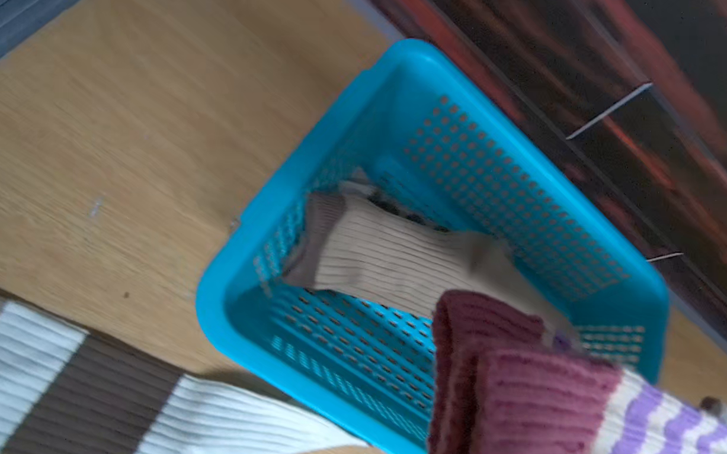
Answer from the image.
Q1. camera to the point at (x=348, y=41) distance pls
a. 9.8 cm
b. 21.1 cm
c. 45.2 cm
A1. c

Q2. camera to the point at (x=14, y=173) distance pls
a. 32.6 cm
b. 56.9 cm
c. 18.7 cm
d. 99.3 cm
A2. a

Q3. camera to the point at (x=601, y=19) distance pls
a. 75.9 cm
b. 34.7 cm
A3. b

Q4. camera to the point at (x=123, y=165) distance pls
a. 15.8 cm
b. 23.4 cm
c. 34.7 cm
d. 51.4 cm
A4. c

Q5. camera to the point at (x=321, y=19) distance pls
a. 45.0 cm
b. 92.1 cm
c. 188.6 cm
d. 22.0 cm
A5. a

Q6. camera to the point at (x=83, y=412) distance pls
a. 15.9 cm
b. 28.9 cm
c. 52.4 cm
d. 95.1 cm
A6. b

